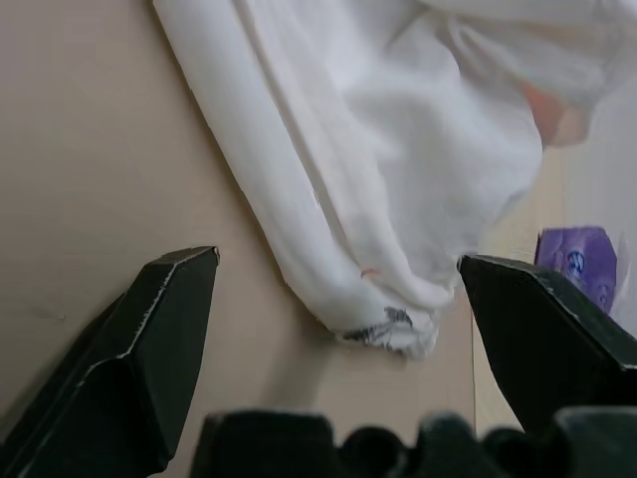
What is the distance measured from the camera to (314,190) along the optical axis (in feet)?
0.36

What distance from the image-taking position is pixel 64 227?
7.6 centimetres

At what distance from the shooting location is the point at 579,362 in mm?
62

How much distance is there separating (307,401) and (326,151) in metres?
0.08

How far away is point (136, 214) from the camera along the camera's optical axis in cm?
8.7

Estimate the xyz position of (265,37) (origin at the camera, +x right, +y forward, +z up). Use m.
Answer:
(-0.012, 0.097, 0.049)

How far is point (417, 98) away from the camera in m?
0.13

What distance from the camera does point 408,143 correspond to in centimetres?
13.2

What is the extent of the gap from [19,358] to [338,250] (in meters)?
0.07

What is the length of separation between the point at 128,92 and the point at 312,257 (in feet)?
0.20

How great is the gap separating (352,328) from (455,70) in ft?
0.33

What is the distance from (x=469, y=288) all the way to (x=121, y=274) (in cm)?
8.2

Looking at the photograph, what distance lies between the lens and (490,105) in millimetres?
151

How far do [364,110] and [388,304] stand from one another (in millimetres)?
62

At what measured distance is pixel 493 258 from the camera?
0.10 metres

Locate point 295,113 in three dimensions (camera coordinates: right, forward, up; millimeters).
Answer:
(-5, 104, 33)

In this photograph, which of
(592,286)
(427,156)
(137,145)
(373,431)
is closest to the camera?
(373,431)

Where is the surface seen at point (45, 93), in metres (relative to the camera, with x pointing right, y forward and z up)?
(-0.052, 0.076, 0.028)

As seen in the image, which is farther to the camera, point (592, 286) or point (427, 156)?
point (592, 286)

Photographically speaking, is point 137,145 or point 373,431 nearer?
point 373,431

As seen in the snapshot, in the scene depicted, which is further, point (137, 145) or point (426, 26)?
point (426, 26)

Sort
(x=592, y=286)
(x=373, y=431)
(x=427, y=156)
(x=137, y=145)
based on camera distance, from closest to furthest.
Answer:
(x=373, y=431)
(x=137, y=145)
(x=427, y=156)
(x=592, y=286)

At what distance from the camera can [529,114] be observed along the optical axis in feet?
0.50
